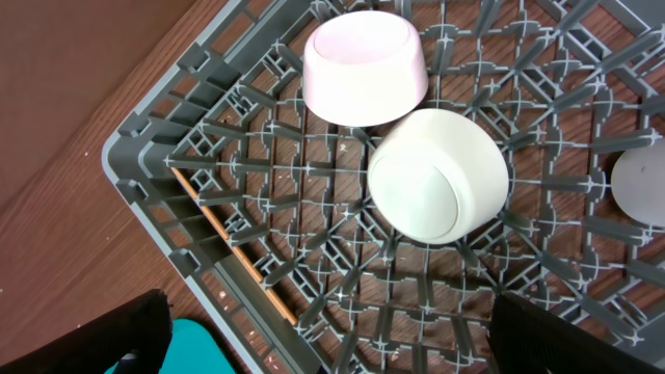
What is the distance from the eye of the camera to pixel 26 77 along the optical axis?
375 millimetres

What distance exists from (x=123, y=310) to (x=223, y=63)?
0.330 meters

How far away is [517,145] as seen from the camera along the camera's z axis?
331 mm

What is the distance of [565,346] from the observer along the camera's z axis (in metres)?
0.066

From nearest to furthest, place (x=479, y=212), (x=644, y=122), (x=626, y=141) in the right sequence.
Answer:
(x=479, y=212) → (x=626, y=141) → (x=644, y=122)

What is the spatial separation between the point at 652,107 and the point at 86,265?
703mm

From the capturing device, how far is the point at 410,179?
26.6 cm

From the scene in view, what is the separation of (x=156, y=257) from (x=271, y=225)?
0.180 m

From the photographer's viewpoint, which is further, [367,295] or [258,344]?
[367,295]

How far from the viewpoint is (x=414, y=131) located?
0.260 m

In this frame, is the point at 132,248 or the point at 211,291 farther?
the point at 132,248

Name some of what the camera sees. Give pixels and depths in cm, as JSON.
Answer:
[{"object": "thin wooden stick", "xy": [251, 269], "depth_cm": 39.2}, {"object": "white bowl", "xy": [439, 177], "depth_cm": 24.9}, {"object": "pink bowl", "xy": [364, 67], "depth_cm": 26.2}]

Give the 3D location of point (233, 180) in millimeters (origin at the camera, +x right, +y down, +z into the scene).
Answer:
(-119, -7, 416)

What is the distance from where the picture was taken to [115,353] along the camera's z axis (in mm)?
72

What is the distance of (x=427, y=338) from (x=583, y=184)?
22.1 cm

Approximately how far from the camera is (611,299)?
1.031 feet

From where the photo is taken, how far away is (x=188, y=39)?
43.6cm

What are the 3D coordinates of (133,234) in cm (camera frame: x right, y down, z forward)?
(-27.3, 6.8, 46.6)
